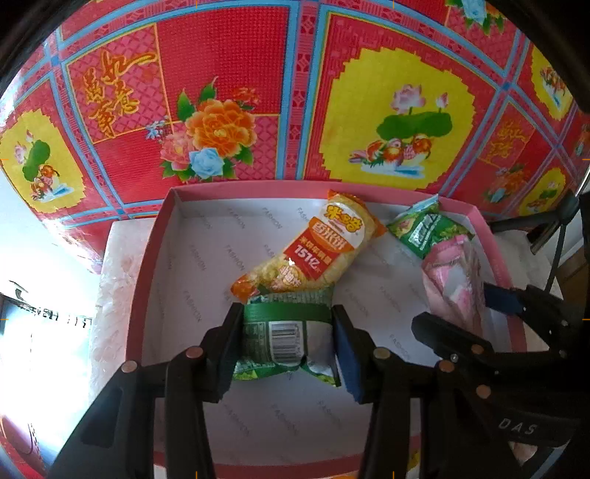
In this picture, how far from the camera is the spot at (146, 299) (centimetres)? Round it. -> 11
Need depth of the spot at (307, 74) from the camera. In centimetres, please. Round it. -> 9
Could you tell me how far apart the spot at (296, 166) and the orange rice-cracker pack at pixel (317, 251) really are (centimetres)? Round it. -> 6
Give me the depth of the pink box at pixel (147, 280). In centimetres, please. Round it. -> 11
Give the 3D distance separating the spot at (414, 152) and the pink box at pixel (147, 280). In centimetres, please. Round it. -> 19
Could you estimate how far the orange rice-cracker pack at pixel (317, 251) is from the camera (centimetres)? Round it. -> 13
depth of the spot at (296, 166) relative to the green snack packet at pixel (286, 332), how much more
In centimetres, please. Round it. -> 5
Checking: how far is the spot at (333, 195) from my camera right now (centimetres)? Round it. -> 16
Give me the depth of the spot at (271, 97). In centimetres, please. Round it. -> 10
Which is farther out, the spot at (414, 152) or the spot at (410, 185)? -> spot at (410, 185)
